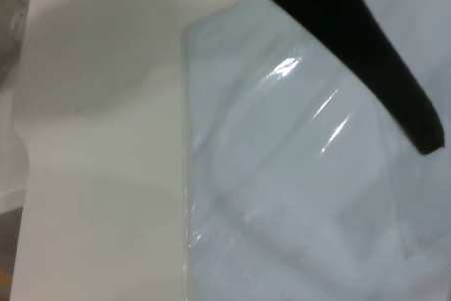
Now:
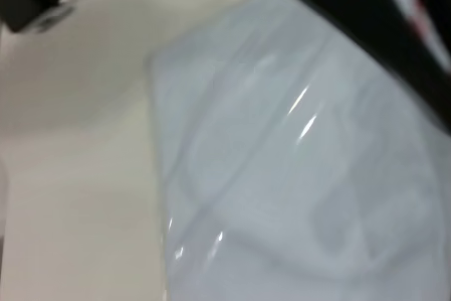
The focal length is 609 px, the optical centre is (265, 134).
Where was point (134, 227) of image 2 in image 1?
[155, 213]
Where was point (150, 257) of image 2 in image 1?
[171, 246]
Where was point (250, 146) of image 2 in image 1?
[281, 139]
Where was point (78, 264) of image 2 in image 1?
[96, 247]
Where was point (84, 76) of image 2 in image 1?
[111, 54]
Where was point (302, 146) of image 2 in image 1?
[337, 144]
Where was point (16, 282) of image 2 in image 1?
[31, 260]
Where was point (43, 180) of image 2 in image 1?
[64, 158]
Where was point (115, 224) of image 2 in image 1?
[136, 210]
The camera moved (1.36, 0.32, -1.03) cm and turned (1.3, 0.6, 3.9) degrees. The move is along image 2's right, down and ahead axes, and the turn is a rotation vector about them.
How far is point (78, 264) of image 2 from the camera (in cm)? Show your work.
Match in image 1: (96, 247)
Lens distortion: small
Corrected for the turn = (96, 247) rotated by (-1.3, -0.6, -3.9) degrees = (97, 273)
Parallax in x = 97 - 78 = 19 px
Pixels from centre = 97 - 265 = -168 px
Depth = (focal length · move right - pixels from centre · move ahead) / parallax = (609 · 1.36 - (-168) · (-1.03)) / 19 = (828.24 - 173.04) / 19 = 655.2 / 19 = 34.5 cm
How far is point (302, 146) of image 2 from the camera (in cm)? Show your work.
Match in image 1: (337, 144)
Lens distortion: small
Corrected for the turn = (337, 144) rotated by (-1.3, -0.6, -3.9) degrees = (332, 153)
Parallax in x = 332 - 302 = 30 px
Pixels from centre = 332 - 265 = 67 px
Depth = (focal length · move right - pixels from centre · move ahead) / parallax = (609 · 1.36 - 67 · (-1.03)) / 30 = (828.24 - (-69.01)) / 30 = 897.25 / 30 = 29.9 cm
